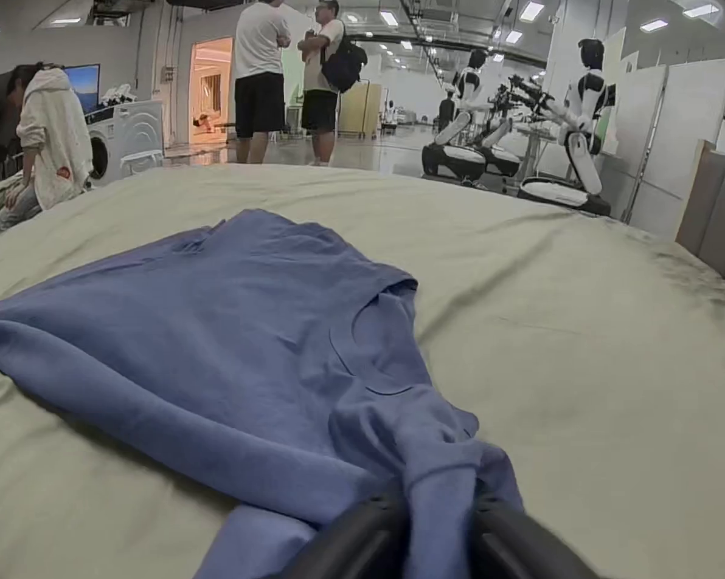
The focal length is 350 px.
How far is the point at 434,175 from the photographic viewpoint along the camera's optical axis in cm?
384.8

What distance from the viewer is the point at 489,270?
42.0 cm

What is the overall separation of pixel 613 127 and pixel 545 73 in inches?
122.85

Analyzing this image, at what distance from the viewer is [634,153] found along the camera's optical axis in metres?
2.590

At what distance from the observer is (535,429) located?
0.199 m

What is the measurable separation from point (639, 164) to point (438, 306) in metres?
3.576

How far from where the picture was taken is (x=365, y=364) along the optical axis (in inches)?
7.95

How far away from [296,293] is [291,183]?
24.94 inches

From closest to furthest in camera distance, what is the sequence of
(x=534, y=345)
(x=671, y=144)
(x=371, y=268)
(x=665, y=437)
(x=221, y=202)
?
(x=665, y=437), (x=534, y=345), (x=371, y=268), (x=221, y=202), (x=671, y=144)

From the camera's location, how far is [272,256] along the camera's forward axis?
0.333m

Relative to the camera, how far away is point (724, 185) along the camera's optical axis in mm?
572

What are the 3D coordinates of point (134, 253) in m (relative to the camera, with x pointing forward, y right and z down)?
(0.413, -0.310, -0.057)

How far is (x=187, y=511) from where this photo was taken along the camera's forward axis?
0.484 feet

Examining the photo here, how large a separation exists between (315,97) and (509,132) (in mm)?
3090

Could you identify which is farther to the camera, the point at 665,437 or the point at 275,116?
the point at 275,116

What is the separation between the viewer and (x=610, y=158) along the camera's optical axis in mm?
3095

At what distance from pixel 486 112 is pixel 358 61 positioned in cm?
165.5

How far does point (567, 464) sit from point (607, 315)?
10.17 inches

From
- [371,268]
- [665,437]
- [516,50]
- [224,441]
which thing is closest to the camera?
[224,441]

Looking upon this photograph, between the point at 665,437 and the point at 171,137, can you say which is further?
the point at 171,137

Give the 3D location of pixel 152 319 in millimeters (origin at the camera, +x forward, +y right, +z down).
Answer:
(263, -178, 19)

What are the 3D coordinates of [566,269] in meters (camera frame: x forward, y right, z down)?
(0.460, 0.304, -0.038)
